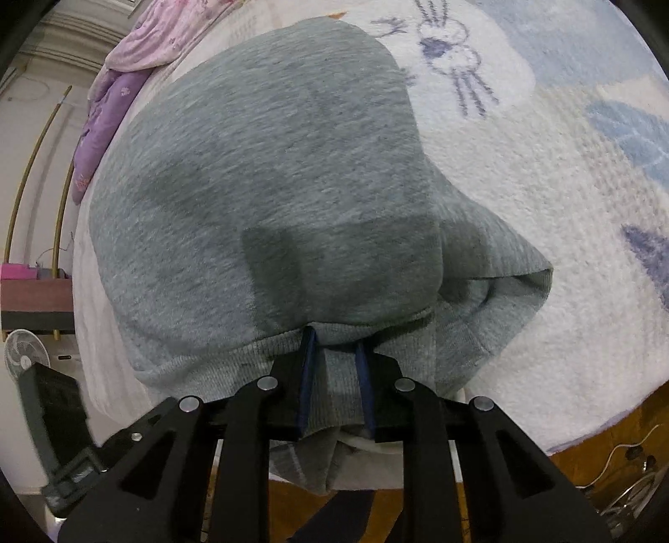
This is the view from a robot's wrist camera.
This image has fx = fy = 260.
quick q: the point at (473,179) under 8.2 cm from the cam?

nope

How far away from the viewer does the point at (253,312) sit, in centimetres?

10.5 cm

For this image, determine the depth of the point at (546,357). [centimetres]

8.7 cm

